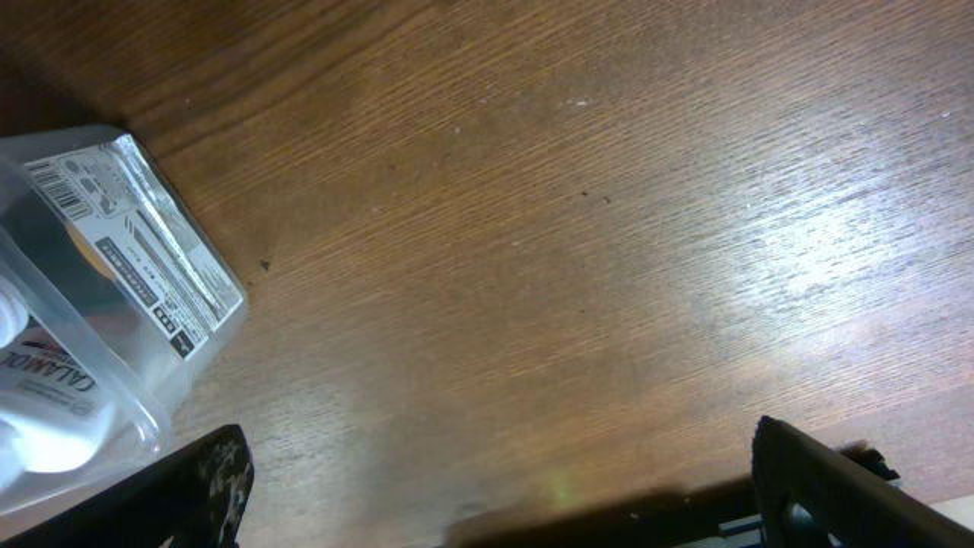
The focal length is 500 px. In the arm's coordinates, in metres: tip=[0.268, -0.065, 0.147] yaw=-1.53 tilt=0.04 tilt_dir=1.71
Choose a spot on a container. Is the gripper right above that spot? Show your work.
Container: at (124, 297)
Spot straight below the gripper: (498, 207)
Offset right in the image ≈ -0.143 m
Offset up in the image ≈ -0.017 m
Image right, in the arm's axes = (cos(yaw), sin(yaw)) = (cos(-1.53), sin(-1.53)) = (0.041, -0.999)
Image up, in the arm's axes = (-sin(yaw), cos(yaw)) = (0.999, 0.041)
Move = offset right · image right + offset up · image up = -0.143 · (0.041, -0.999) + (-0.017) · (0.999, 0.041) = (-0.023, 0.142) m
New position = tip + move = (0.268, -0.065) + (-0.023, 0.142) = (0.245, 0.077) m
Length of the move = √((-0.023)² + 0.142²) = 0.144 m
Lined up (within 0.02 m)? 0.144 ≥ 0.02, so no
